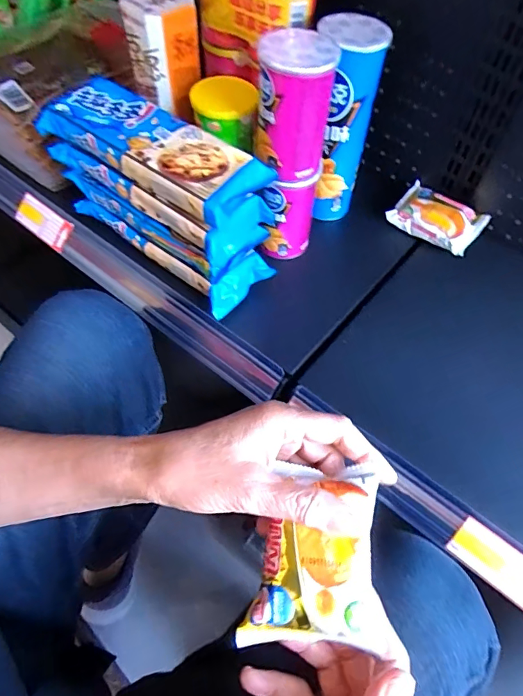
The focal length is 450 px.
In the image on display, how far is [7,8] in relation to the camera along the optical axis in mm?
623

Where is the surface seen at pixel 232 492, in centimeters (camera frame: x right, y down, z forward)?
(-1.6, 8.3, 25.8)

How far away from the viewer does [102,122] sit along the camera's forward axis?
17.56 inches

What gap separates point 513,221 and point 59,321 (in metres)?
0.537

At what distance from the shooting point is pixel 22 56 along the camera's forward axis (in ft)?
1.818

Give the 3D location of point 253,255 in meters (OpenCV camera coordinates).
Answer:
(-0.009, -0.102, 0.504)

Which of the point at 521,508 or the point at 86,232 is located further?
the point at 86,232

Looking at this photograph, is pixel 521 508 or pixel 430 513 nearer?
pixel 430 513

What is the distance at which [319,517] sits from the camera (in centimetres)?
25.8

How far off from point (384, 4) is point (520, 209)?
28.1 cm

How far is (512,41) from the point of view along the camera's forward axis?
0.452 metres

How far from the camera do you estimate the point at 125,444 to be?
284mm

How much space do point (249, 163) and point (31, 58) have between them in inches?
13.59

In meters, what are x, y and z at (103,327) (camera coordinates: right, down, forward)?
(-0.145, -0.019, 0.421)

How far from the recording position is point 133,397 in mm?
435

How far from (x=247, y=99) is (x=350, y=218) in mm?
275

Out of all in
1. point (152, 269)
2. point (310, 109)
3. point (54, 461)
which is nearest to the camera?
point (54, 461)

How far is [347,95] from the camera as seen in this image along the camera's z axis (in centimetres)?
46.4

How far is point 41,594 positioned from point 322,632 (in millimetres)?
313

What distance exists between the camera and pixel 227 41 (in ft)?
1.703

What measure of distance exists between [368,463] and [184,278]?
0.311 meters

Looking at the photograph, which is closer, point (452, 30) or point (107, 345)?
point (107, 345)

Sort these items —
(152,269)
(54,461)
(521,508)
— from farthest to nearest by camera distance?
(152,269)
(521,508)
(54,461)
